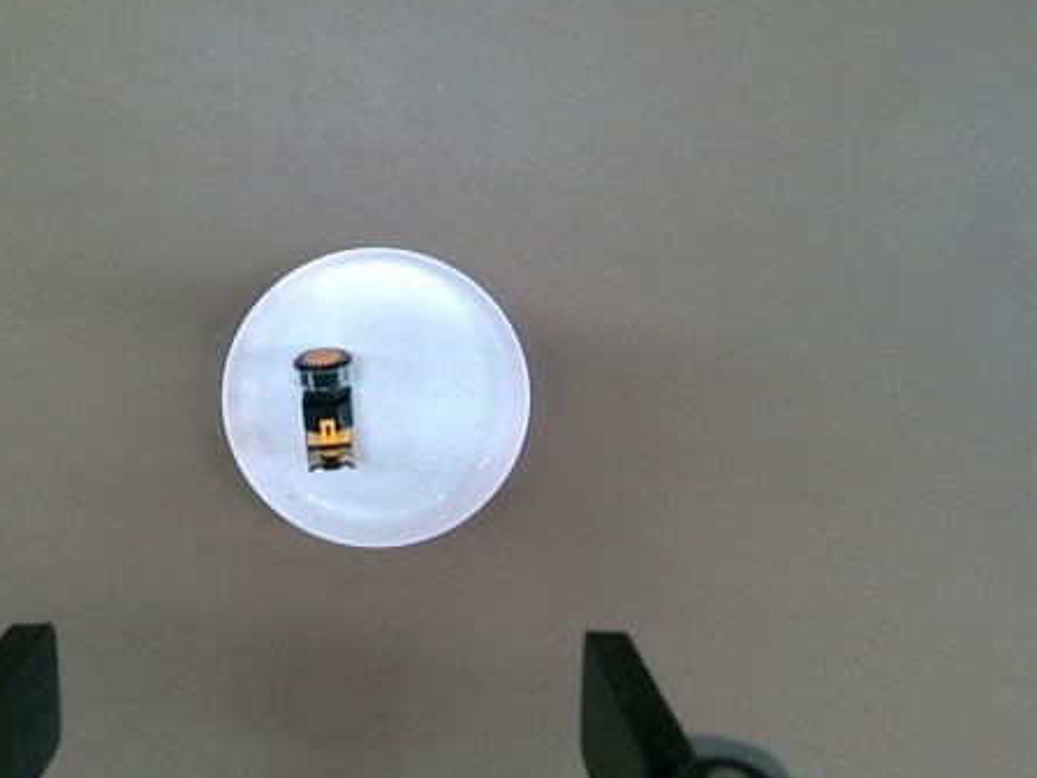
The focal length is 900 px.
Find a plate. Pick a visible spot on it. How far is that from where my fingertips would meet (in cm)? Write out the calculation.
Where the fingertips would meet: pixel (328, 654), depth ≈ 16.4 cm
Plate: pixel (440, 380), depth ≈ 55.0 cm
Ahead = object depth - fingertip depth = 55.0 - 16.4 = 38.6 cm
Right of the fingertips ≈ 4.3 cm
Down from the fingertips ≈ -2.7 cm
Total distance = √(ahead² + right² + down²) = √(38.6² + 4.3² + (-2.7)²) = 38.9 cm
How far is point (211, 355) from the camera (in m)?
0.55
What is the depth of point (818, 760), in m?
0.60
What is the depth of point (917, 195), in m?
0.54
